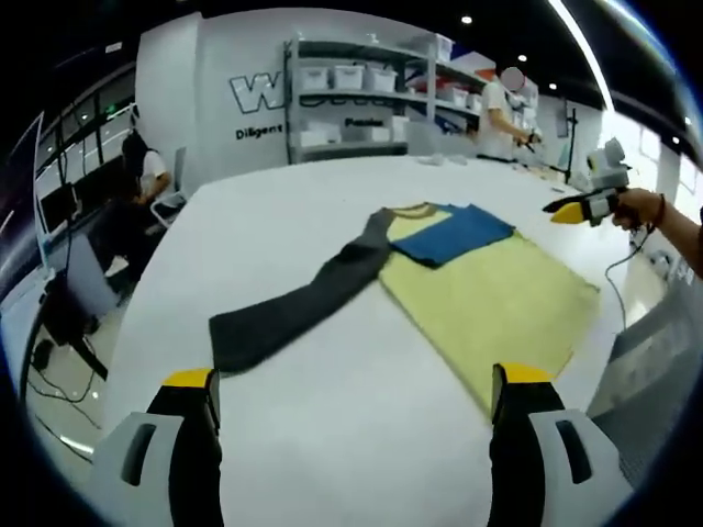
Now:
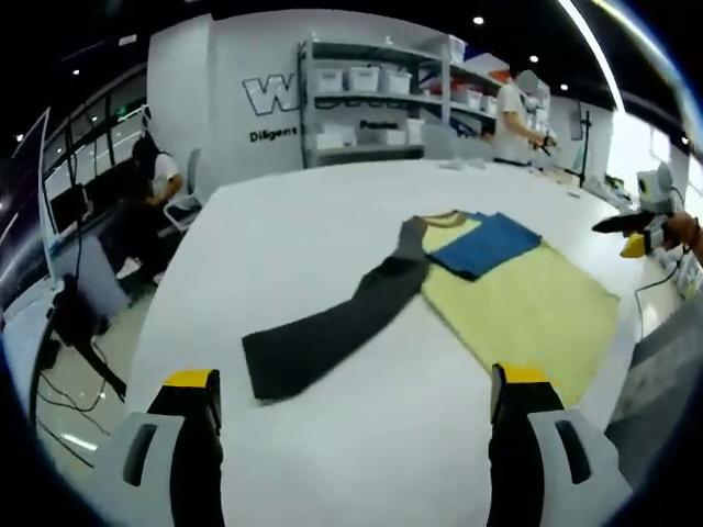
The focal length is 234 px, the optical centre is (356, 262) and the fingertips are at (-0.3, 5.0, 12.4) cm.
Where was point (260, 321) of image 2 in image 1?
[227, 304]
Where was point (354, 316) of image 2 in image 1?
[310, 299]
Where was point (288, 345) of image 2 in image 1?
[249, 324]
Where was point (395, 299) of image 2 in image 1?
[351, 284]
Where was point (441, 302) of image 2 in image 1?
[397, 288]
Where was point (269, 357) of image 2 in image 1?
[232, 335]
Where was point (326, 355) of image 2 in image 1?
[281, 333]
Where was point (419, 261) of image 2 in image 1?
[378, 249]
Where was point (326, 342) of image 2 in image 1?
[283, 321]
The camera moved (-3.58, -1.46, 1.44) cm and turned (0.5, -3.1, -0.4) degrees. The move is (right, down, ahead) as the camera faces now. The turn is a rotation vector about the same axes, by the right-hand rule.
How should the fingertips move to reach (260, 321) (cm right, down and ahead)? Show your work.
Same point in image 1: (227, 304)
Lens distortion: too large to triangulate
Depth ≈ 25.7 cm
Right of the camera ≈ -11.5 cm
Down from the camera ≈ 7.1 cm
From the fingertips = (right, down, depth) − fingertips = (-11.5, 7.1, 25.7) − (-0.3, 5.0, 12.4) = (-11.2, 2.1, 13.3) cm
Would the fingertips close on that exact spot? no
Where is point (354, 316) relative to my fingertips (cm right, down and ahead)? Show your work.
Same point in image 1: (310, 299)
Lens distortion: small
Corrected for the turn = (310, 299) rotated by (-0.5, 3.1, 0.4) degrees = (323, 300)
Parallax in x = 323 − 354 = -31 px
Pixels from centre = 323 − 356 = -33 px
Depth = (focal length × move right − pixels from centre × move ahead) ÷ parallax = (234 × (-3.58) − (-33) × 1.44) ÷ (-31) = (-837.72 − (-47.52)) ÷ (-31) = -790.2 ÷ (-31) = 25.5 cm
Right of the camera = (x − centre x) × depth ÷ focal length = (354 − 356) × 25.5 ÷ 234 = -0.2 cm
Down from the camera = (y − centre y) × depth ÷ focal length = (316 − 262) × 25.5 ÷ 234 = 5.9 cm
From the fingertips = (right, down, depth) − fingertips = (-0.2, 5.9, 25.5) − (-0.3, 5.0, 12.4) = (0.1, 0.9, 13.1) cm
Would the fingertips close on that exact spot? no
